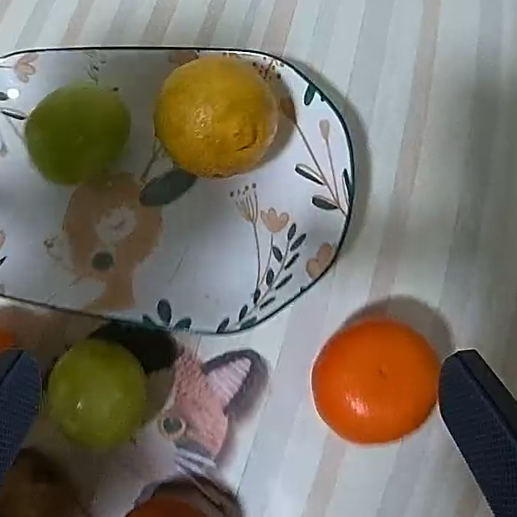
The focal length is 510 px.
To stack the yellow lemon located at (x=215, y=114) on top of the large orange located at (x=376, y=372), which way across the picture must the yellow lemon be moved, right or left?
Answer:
right
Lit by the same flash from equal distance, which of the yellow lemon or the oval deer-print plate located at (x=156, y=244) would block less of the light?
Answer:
the yellow lemon
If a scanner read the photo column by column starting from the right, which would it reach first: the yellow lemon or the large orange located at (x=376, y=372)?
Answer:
the large orange
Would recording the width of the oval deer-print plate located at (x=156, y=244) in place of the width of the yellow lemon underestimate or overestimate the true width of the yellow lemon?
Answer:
overestimate
